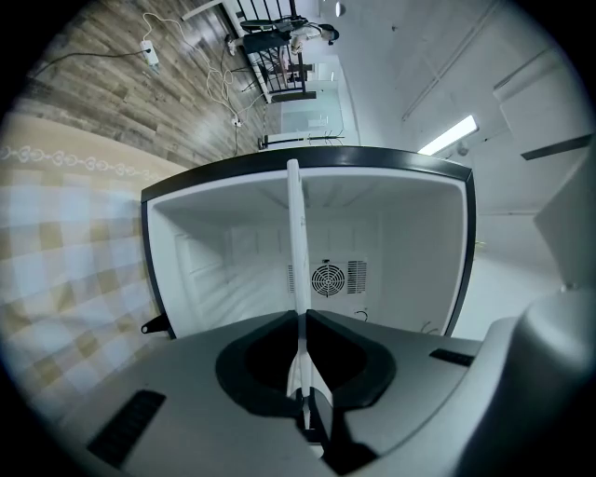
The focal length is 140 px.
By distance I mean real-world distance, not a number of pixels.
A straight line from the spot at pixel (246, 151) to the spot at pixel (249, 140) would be 0.29 meters long.
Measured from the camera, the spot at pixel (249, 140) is 2.17 meters away.
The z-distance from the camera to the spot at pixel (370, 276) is 0.26 meters.
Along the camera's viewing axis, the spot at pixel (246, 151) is 2.11 meters out.
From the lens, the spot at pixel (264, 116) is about 2.73 meters away.
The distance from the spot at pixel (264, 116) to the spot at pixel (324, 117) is 1.46 meters.
